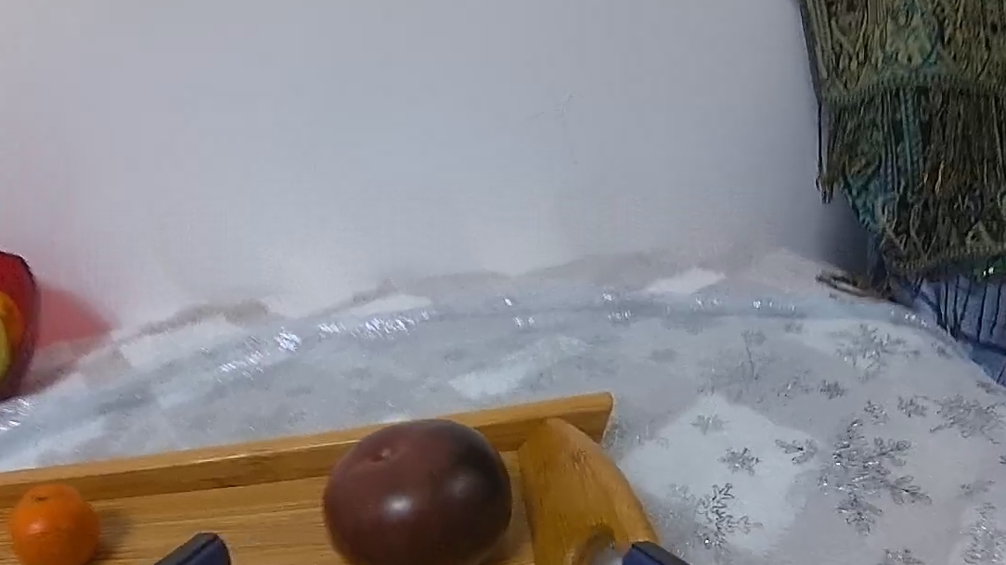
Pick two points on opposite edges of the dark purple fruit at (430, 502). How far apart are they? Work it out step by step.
True span ~ 6.6 cm
Edge pixels: (323, 518), (511, 491)
Span in pixels = sqrt((511 - 323)**2 + (518 - 491)**2) = 190 px
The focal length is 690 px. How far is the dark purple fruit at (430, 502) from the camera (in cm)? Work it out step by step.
Distance from the camera = focal length * true span / span in pixels = 690 * 6.6 / 190 = 24.0 cm
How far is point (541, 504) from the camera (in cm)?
25.7
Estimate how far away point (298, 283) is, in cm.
62.2
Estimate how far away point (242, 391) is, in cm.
42.1
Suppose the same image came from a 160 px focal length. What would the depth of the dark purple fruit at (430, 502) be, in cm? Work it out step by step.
Distance from the camera = focal length * true span / span in pixels = 160 * 6.6 / 190 = 5.6 cm
